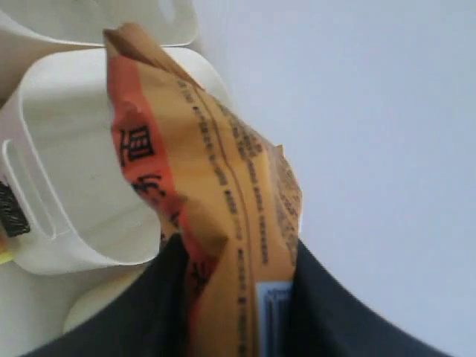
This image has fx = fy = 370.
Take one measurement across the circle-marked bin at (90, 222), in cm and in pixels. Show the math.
Physical size ~ 16.9 cm
Edge pixels: (61, 53), (88, 268)
Apparent size = sqrt((88 - 61)**2 + (268 - 53)**2) = 217 px
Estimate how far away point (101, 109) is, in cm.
45.6
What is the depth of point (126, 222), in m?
0.44
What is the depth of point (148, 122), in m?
0.08
